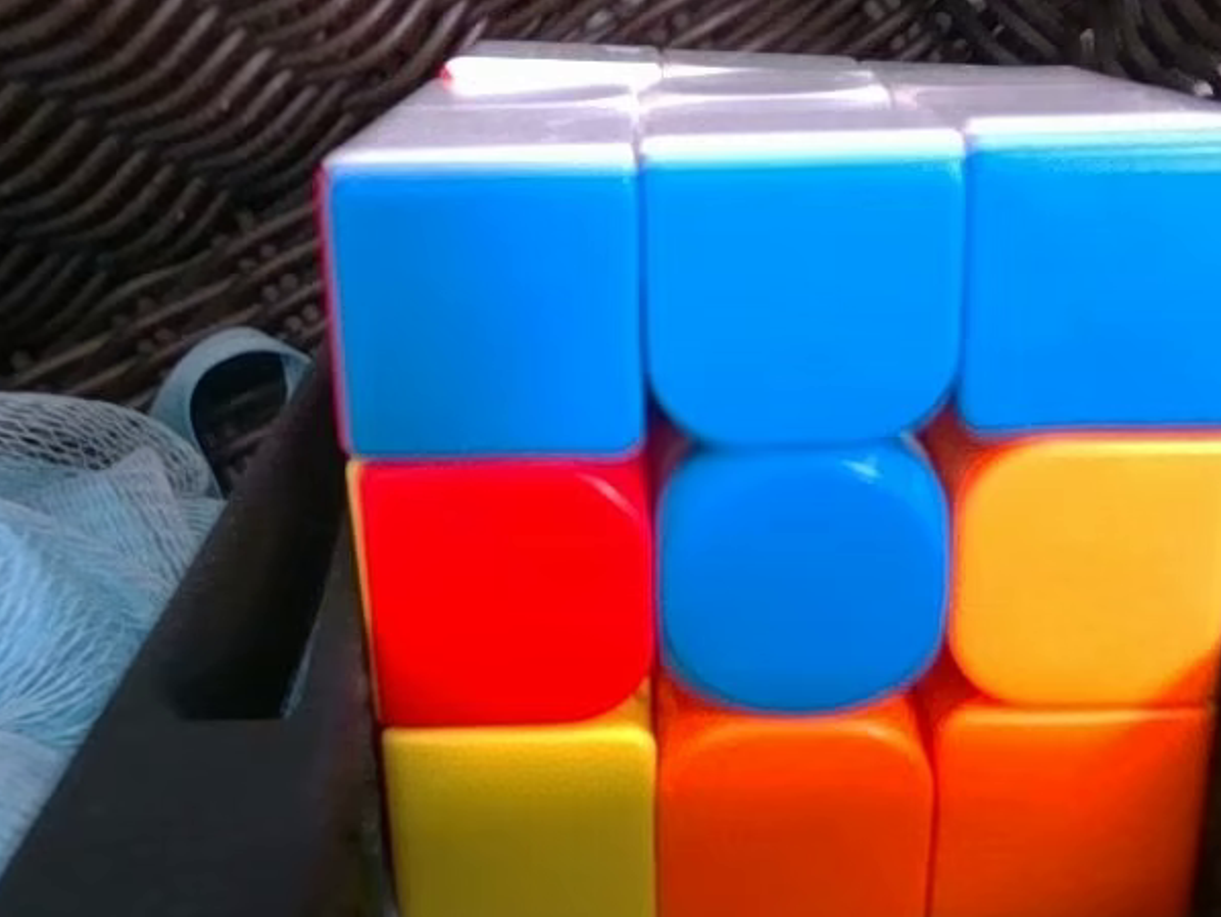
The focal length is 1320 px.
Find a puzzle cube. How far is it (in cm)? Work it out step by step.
Pixel: (795, 497)
Edges: (658, 577), (946, 577)
Size in pixels = 946 - 658 = 288 px
Actual size: about 1.9 cm
Distance = focal length * actual size / size in pixels = 1320 * 1.9 / 288 = 8.7 cm
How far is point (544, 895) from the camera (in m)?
0.097
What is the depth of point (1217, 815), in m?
0.093
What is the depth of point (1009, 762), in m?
0.093
